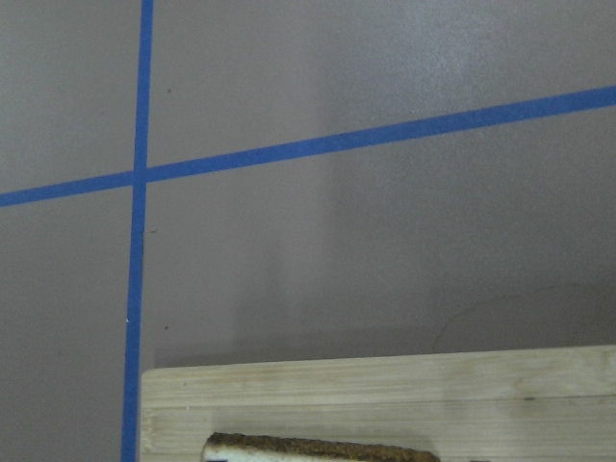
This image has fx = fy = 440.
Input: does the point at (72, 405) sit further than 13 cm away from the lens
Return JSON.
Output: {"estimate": true}
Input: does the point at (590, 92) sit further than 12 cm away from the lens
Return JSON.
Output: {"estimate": true}
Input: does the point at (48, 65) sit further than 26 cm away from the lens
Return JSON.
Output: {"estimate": true}
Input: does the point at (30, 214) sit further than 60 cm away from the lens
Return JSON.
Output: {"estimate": false}
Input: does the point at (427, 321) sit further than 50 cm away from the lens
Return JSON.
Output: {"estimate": false}
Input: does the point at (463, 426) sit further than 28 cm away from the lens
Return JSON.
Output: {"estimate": false}
